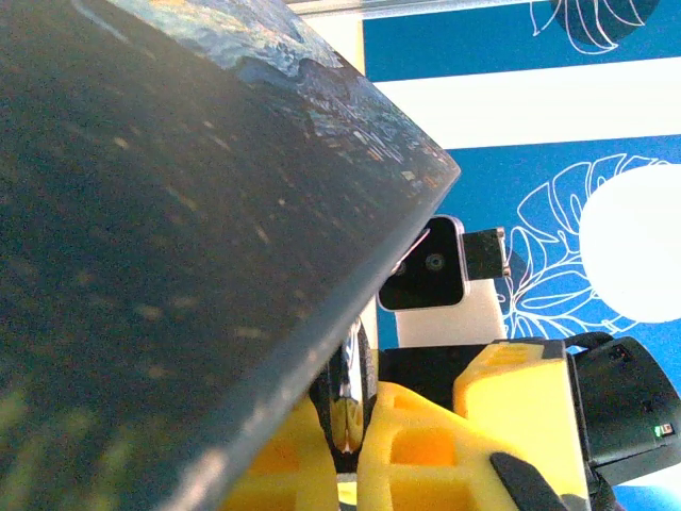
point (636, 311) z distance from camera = 25.5in.
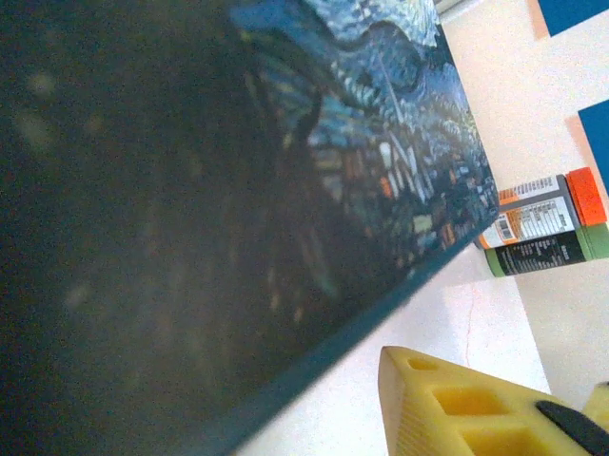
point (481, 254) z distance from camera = 15.2in.
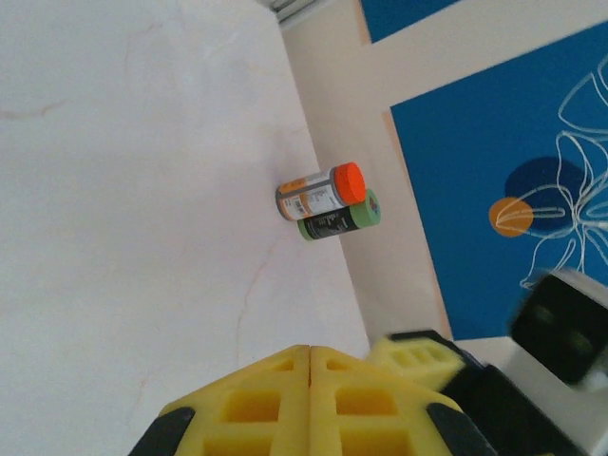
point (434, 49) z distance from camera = 23.3in.
